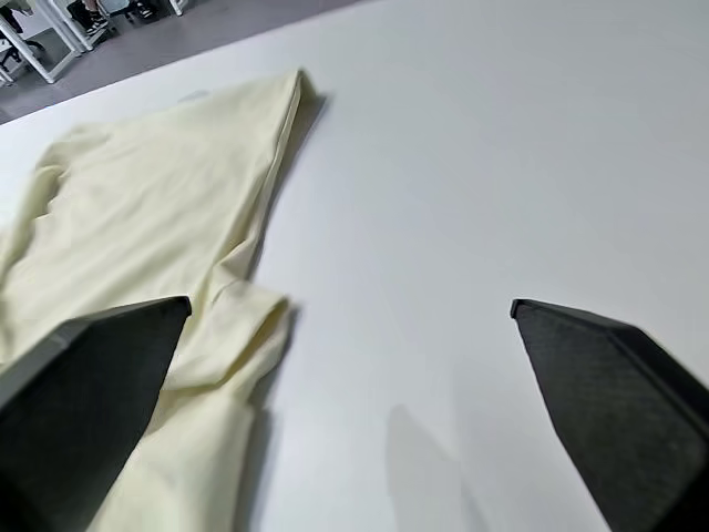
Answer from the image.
1. Which has the larger depth value, the shirt at pixel x=144, y=222 or pixel x=393, y=310? Reply in plain English.
The shirt at pixel x=144, y=222 is deeper.
2. Compute the depth of pixel x=127, y=318 in camera coordinates. Reply in plain English.
About 7.3 centimetres from the camera.
3. Can you tell how far pixel x=372, y=386 is from the camera? Reply in plain English.
14.9 centimetres, roughly.
4. Which object, pixel x=456, y=153 or pixel x=482, y=224, has more distance to the camera? Reply in plain English.
Pixel x=456, y=153 is further away.
5. How far does the camera sit from pixel x=162, y=359? Reply in plain English.
Looks like 8.7 centimetres.
6. Pixel x=98, y=426 — depth? Reply in plain English.
The depth is 6.3 centimetres.
7. Judging from the image, how far is the shirt at pixel x=144, y=222 from pixel x=482, y=224? Reply in plain English.
25.6 centimetres or so.
